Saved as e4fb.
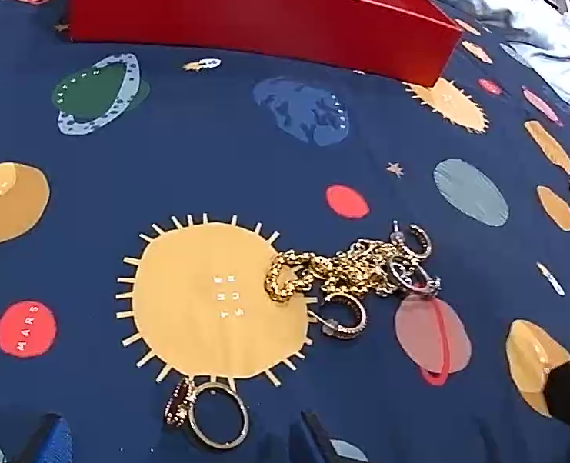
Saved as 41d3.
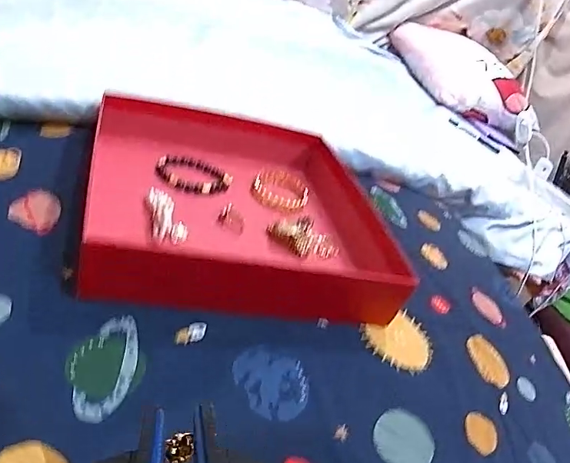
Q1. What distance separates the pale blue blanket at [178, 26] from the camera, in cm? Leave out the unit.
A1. 78.8

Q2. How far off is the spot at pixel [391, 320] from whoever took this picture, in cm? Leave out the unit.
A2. 36.6

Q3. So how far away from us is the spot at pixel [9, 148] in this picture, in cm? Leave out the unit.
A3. 38.3

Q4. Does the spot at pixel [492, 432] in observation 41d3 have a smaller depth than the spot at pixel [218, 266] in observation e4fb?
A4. No.

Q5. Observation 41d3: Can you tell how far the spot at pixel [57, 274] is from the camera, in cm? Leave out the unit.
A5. 28.4

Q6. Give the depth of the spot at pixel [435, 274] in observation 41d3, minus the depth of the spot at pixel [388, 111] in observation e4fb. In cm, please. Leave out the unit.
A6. 21.0

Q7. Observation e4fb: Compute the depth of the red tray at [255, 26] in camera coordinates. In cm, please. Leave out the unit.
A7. 25.5

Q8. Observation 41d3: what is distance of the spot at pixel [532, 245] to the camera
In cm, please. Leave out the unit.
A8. 76.2

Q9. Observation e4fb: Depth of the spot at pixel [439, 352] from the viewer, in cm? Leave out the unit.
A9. 17.0

